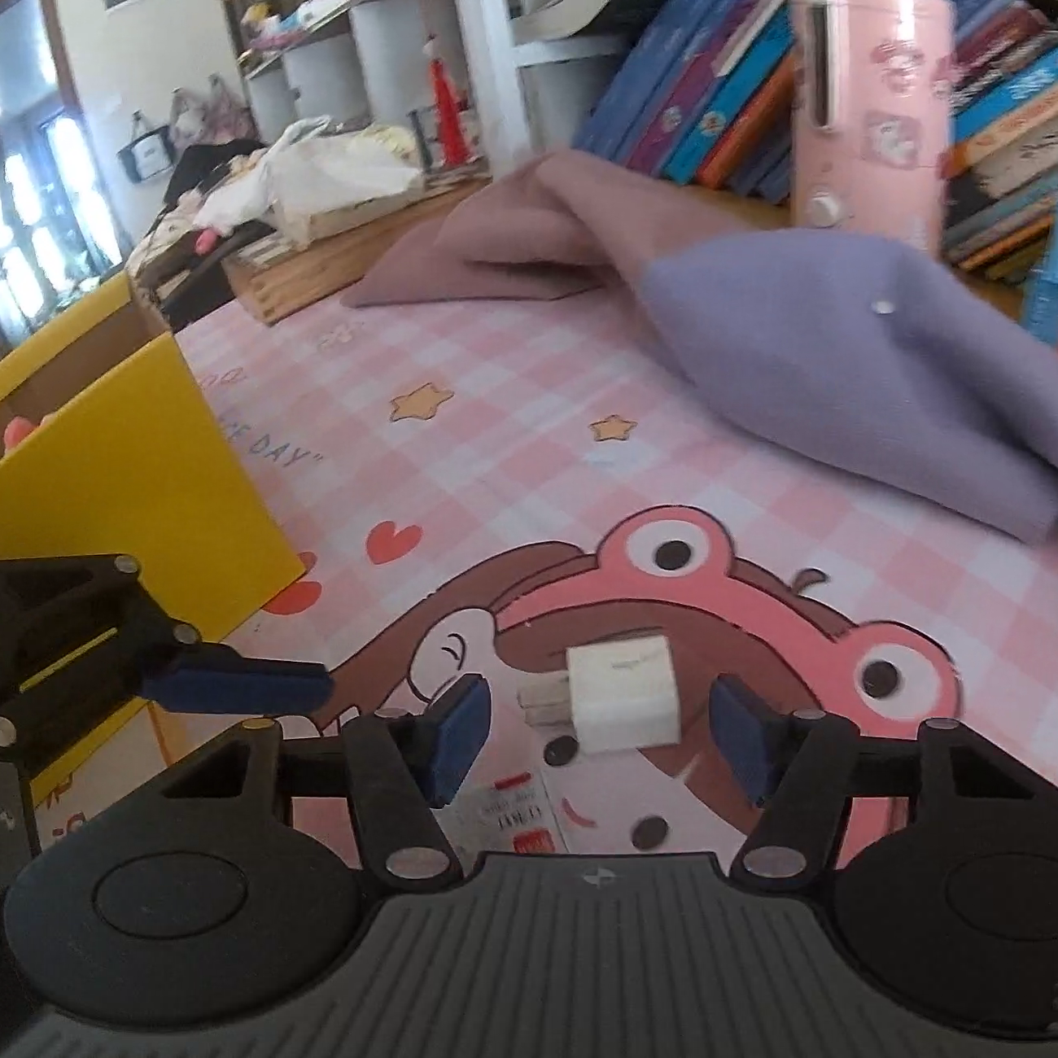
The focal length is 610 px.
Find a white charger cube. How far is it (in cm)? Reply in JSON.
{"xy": [624, 692], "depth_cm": 15.7}
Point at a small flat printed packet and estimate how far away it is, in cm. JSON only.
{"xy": [506, 823], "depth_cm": 14.7}
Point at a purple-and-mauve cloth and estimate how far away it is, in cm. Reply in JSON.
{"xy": [844, 367], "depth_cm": 21.1}
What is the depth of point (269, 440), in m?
0.311
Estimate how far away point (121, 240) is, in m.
1.691
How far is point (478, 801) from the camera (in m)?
0.154
